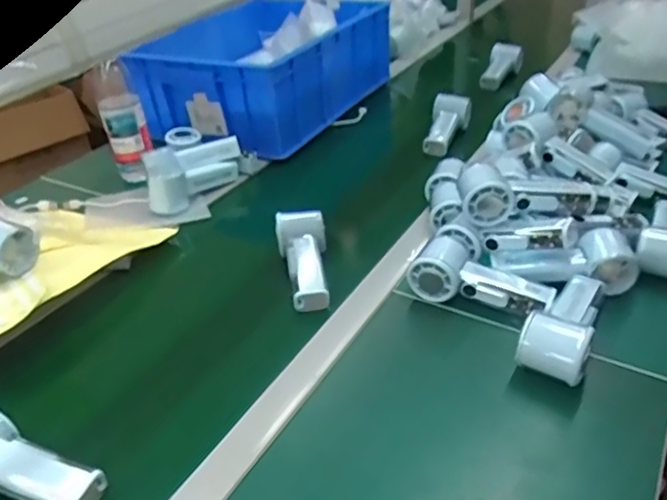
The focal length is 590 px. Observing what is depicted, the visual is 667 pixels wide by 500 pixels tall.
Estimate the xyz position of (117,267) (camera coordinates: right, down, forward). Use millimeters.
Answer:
(-285, 23, 775)

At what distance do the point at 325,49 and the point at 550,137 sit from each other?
0.47 meters

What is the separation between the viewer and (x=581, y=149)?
2.675 feet

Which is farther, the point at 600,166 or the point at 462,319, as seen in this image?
the point at 600,166

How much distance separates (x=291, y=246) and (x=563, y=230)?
1.046 ft

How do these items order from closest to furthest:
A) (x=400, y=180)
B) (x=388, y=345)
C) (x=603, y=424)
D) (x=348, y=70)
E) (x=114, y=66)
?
1. (x=603, y=424)
2. (x=388, y=345)
3. (x=114, y=66)
4. (x=348, y=70)
5. (x=400, y=180)

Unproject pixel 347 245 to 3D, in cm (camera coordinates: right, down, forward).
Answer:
(4.6, -1.5, 188.1)

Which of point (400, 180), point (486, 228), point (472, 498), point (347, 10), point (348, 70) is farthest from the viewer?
point (400, 180)

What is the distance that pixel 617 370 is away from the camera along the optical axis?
1.884ft

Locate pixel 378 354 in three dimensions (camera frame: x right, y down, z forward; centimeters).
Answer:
(4.6, 10.7, 60.3)

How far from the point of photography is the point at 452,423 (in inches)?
20.96

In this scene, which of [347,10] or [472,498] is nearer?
[472,498]

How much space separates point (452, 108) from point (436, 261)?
21.07 inches

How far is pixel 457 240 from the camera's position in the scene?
0.69 meters

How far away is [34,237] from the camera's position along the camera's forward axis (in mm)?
669

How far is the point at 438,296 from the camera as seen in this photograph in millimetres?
662

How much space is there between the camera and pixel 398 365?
595 millimetres

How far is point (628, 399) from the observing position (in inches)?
21.74

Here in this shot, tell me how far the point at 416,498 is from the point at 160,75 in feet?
2.83

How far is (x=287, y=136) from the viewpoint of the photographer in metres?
1.03

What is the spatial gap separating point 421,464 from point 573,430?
14.1cm

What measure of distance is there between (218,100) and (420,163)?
71.1 cm

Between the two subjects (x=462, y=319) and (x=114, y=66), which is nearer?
(x=462, y=319)
